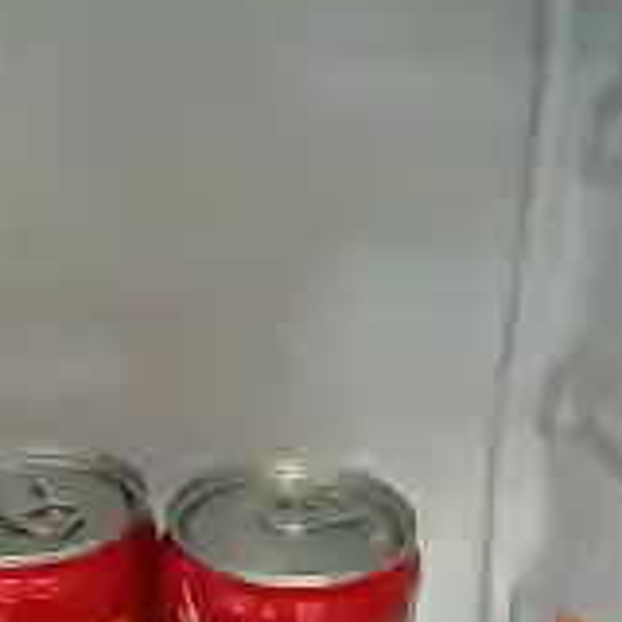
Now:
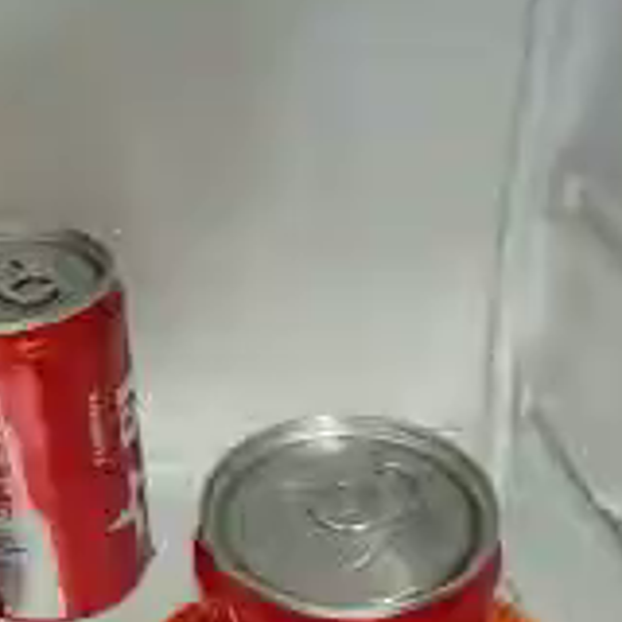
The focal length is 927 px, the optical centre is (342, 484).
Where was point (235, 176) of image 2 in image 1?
[223, 385]
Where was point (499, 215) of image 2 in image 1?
[491, 431]
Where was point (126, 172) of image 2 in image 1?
[111, 377]
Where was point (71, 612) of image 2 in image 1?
out of view
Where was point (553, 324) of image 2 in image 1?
[551, 542]
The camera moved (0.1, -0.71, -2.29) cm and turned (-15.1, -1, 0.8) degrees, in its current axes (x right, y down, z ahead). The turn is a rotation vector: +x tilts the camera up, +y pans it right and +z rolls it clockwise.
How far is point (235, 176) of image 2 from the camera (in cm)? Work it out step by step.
In image 1: (223, 385)
Lens distortion: small
Corrected for the turn = (223, 385) rotated by (15.1, 1, -0.8) degrees = (229, 127)
Parallax in y = 127 - 176 = -49 px
Pixels from centre = 127 - 484 = -357 px
Depth = (focal length × move down - pixels from centre × move ahead) / parallax = (927 × (-0.71) - (-357) × (-2.29)) / (-49) = (-658.17 - 817.53) / (-49) = -1475.7 / (-49) = 30.1 cm
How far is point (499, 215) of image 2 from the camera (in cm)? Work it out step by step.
In image 1: (491, 431)
Lens distortion: small
Corrected for the turn = (491, 431) rotated by (15.1, 1, -0.8) degrees = (513, 173)
Parallax in y = 173 - 215 = -42 px
Pixels from centre = 173 - 484 = -311 px
Depth = (focal length × move down - pixels from centre × move ahead) / parallax = (927 × (-0.71) - (-311) × (-2.29)) / (-42) = (-658.17 - 712.19) / (-42) = -1370.36 / (-42) = 32.6 cm
